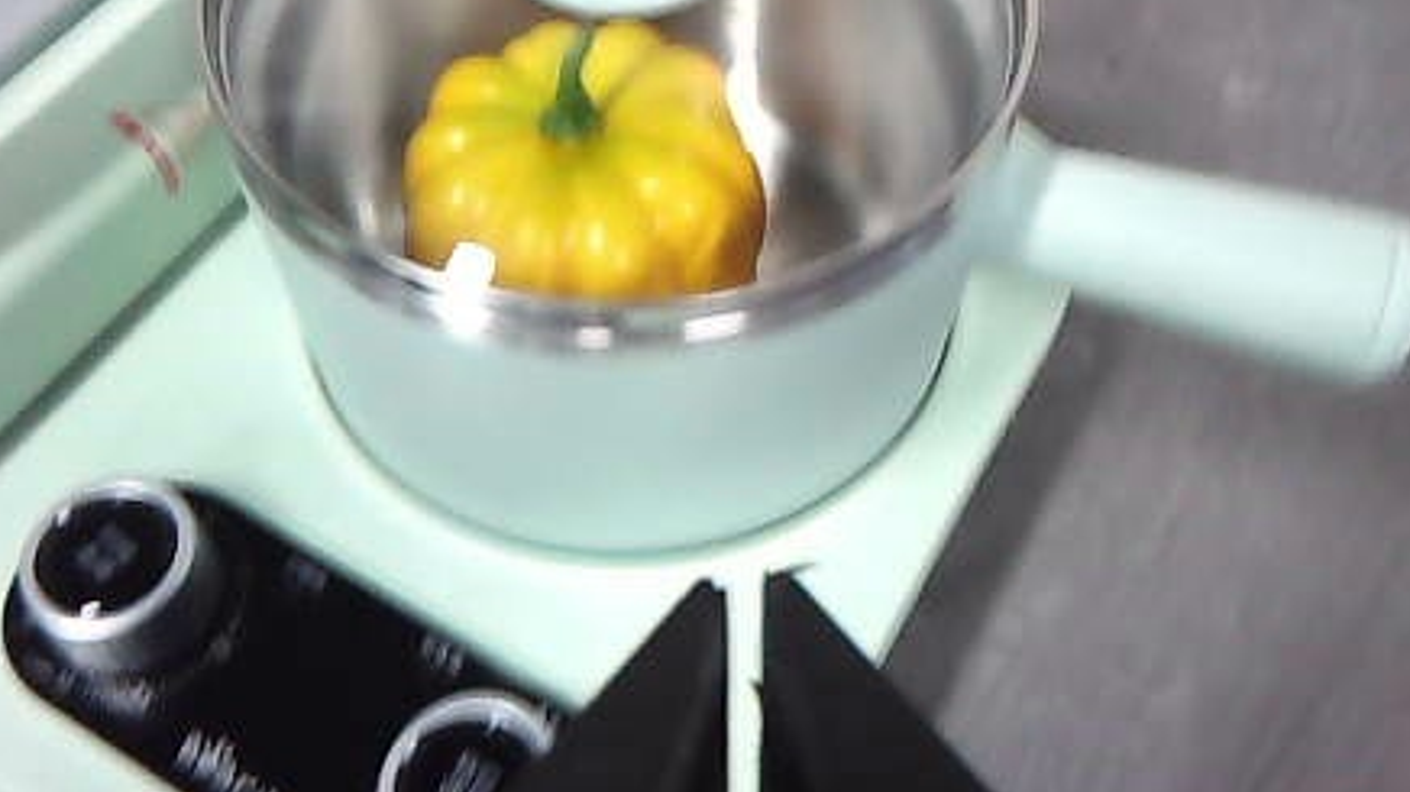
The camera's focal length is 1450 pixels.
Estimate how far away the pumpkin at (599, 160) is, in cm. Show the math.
Physical size ≈ 7.4 cm
Edges: (405, 160), (751, 160)
Apparent size = 751 - 405 = 346 px
Distance from the camera = focal length * physical size / apparent size = 1450 * 7.4 / 346 = 31.0 cm
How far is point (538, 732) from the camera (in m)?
0.267
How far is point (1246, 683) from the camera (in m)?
0.353
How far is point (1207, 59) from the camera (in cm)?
47.7
